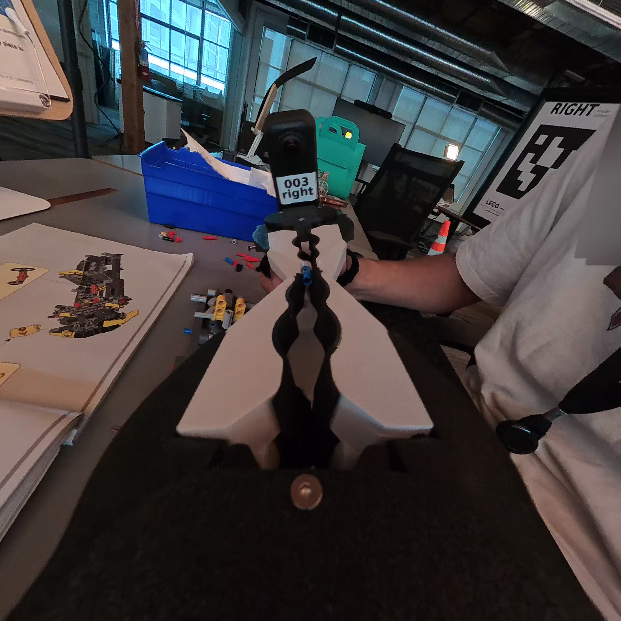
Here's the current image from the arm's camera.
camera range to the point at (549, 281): 0.286 m
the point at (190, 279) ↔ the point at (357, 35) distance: 6.624 m
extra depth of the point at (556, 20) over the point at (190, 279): 2.320 m
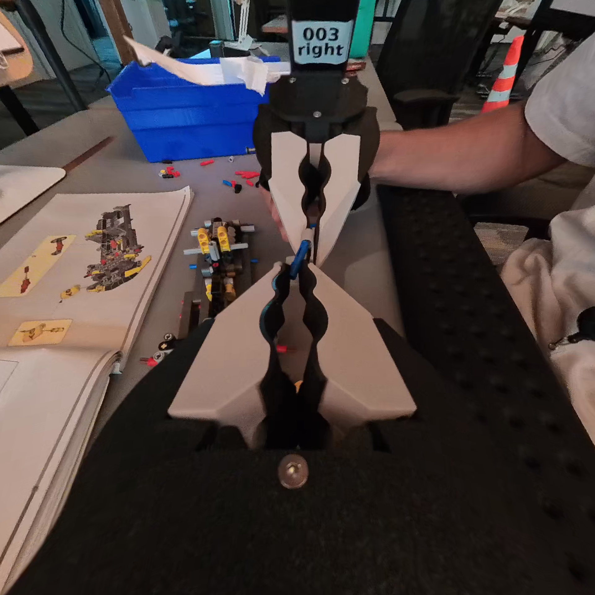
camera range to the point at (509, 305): 0.219 m
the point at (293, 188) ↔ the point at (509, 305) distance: 0.212 m
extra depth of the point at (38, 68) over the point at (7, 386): 3.104 m
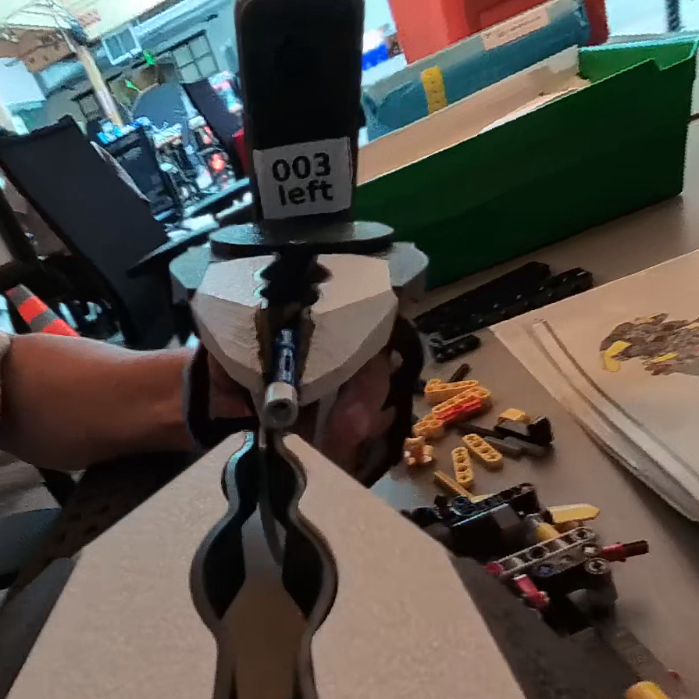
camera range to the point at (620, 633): 0.195 m
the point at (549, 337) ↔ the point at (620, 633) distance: 0.242 m
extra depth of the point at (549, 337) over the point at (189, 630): 0.342 m
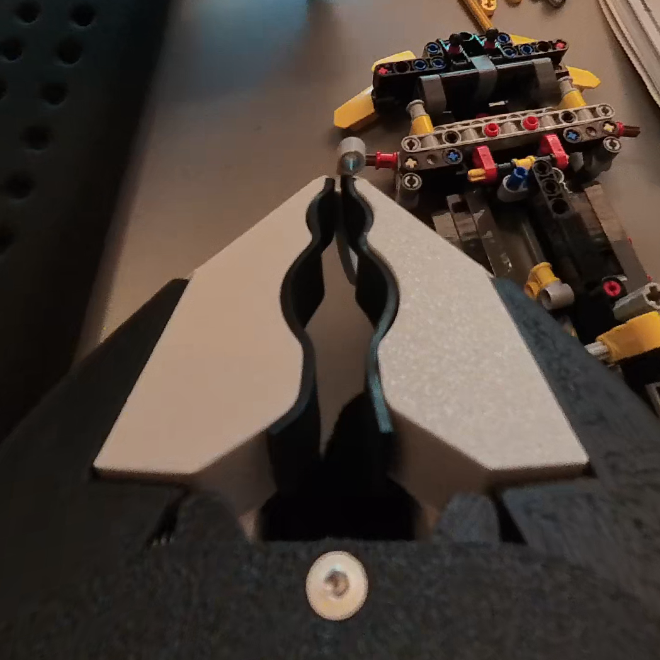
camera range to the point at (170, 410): 0.076 m
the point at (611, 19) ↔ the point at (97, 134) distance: 0.254 m
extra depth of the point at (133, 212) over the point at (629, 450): 0.131 m
